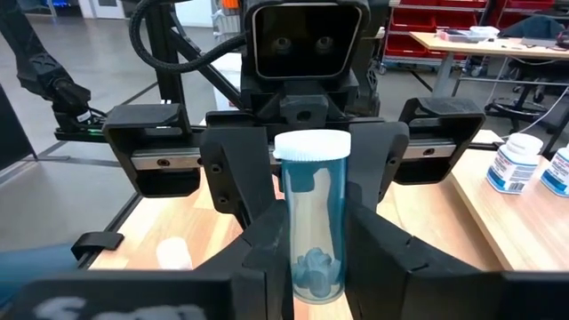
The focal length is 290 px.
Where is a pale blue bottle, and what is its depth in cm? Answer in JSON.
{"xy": [311, 226], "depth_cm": 9.9}
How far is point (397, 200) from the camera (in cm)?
48.6
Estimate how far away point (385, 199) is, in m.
0.488
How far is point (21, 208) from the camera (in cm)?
160.2
